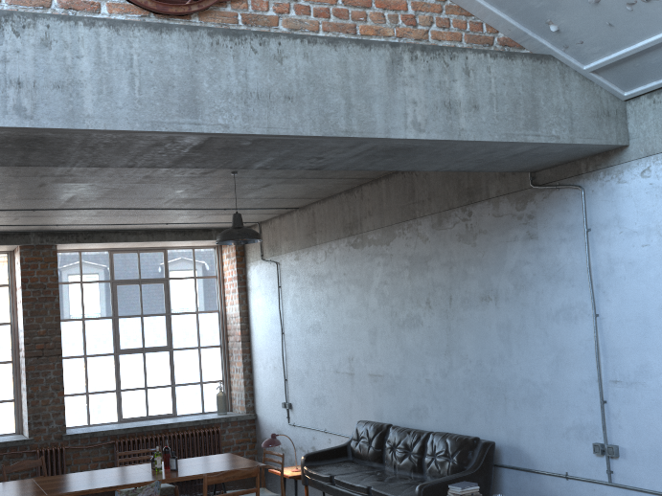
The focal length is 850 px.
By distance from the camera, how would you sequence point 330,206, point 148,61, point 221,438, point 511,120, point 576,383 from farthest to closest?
point 221,438 > point 330,206 > point 576,383 > point 511,120 > point 148,61

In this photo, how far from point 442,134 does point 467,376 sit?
346 cm

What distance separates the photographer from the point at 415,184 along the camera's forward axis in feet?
30.8

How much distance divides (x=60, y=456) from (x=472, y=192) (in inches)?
301

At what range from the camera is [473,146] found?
6.27m

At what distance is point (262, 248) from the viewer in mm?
13400

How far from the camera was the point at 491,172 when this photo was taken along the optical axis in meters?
8.20

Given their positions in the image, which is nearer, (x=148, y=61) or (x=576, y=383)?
(x=148, y=61)

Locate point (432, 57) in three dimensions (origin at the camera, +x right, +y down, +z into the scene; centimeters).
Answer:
(70, -131, 596)

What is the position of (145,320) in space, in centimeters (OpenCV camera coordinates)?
(-311, 121, 1402)

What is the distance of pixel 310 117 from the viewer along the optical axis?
5.48 metres

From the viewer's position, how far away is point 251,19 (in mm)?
5486

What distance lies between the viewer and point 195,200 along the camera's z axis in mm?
10768

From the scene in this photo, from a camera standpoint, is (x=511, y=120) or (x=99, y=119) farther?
(x=511, y=120)

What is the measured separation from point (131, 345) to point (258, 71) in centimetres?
938

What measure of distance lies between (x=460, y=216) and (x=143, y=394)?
7333 mm

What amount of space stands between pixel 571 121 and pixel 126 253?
9.20 meters

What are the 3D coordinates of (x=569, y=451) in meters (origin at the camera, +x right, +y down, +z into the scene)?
(2.03, 1.74, 7.34)

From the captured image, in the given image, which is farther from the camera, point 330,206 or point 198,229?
point 198,229

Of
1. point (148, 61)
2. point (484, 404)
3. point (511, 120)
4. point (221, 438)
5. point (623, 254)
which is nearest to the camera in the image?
point (148, 61)

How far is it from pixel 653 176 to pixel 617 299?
100 centimetres

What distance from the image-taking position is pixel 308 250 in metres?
11.9

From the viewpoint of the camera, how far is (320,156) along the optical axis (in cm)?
616
